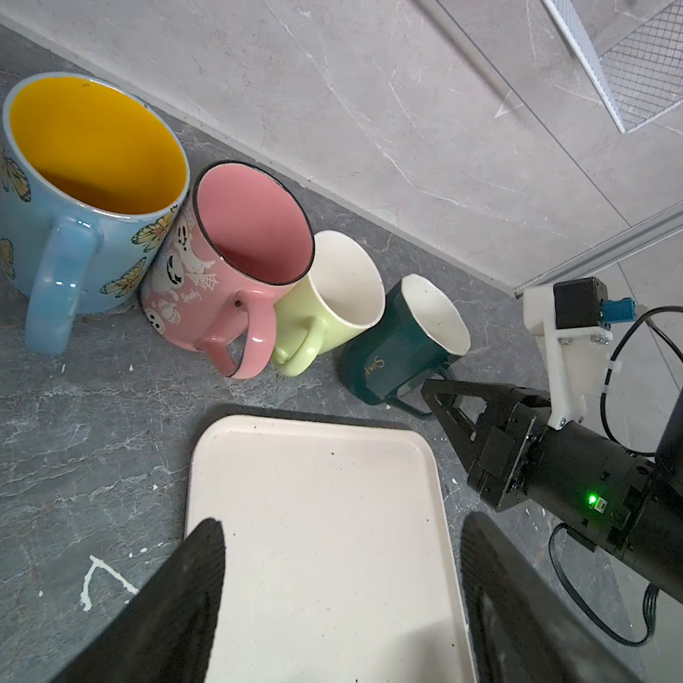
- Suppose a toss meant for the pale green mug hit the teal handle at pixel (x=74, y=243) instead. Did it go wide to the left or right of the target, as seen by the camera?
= left
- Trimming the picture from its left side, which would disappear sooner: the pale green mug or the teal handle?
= the teal handle
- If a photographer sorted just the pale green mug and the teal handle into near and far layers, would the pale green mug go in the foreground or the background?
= the background
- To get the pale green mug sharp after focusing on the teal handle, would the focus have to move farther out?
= yes
